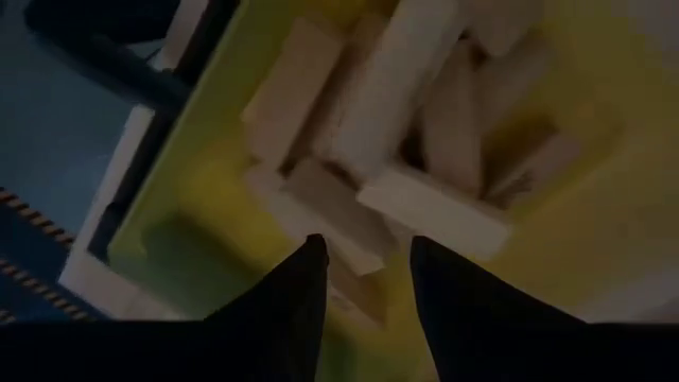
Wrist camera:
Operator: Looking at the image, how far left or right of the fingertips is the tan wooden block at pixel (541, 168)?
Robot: 8.5 centimeters to the right to line up with the tan wooden block at pixel (541, 168).
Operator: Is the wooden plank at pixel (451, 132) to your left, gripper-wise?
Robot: Nope
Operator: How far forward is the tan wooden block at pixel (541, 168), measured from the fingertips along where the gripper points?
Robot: 6.1 centimeters ahead.
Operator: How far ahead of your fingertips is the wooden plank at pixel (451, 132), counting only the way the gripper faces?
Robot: Roughly 6.3 centimeters.
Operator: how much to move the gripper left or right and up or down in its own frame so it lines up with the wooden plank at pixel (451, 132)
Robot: The in-plane displacement from the gripper axis to the wooden plank at pixel (451, 132) amounts to 4.0 centimeters to the right and 2.8 centimeters up.
